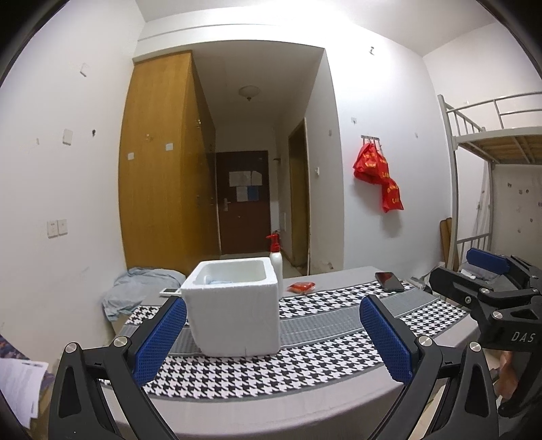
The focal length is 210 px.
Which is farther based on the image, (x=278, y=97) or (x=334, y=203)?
(x=278, y=97)

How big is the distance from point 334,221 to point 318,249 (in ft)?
1.72

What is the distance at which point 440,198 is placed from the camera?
1.78 m

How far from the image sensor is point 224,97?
2470 millimetres

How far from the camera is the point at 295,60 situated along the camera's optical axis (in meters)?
1.64

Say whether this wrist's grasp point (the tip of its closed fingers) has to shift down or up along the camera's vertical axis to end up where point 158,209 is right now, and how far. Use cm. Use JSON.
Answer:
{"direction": "up", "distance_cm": 24.3}

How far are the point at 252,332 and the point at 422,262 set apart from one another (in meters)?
2.26

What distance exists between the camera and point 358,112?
1495mm

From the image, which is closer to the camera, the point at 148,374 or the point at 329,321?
the point at 148,374

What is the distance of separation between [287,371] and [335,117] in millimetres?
1817

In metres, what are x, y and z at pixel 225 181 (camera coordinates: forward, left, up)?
(3.976, 0.944, 1.064)

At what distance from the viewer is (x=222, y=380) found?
0.994ft

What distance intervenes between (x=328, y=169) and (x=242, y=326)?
1751 millimetres

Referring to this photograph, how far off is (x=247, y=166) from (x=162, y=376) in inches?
160.20

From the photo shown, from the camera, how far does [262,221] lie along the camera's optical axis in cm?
421.4

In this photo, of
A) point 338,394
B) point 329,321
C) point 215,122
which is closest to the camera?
point 338,394

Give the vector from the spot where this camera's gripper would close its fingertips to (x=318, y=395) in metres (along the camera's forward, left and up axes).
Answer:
(0.128, -0.075, -0.225)

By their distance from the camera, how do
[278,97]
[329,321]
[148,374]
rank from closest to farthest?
[148,374] < [329,321] < [278,97]

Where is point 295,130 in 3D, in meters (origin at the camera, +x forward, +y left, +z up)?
(2.573, -0.316, 1.434)

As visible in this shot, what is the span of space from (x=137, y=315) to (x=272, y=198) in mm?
3824

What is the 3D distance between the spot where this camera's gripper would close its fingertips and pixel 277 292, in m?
0.23

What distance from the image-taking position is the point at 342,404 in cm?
23.1

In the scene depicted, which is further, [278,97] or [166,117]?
[278,97]

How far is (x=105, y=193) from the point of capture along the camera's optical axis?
1.19m

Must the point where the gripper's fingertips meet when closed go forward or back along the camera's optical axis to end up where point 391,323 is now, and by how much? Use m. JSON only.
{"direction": "back", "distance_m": 0.051}

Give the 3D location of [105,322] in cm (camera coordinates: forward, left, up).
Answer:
(101.8, 117.5, -61.1)

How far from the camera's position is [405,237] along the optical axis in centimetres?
175.2
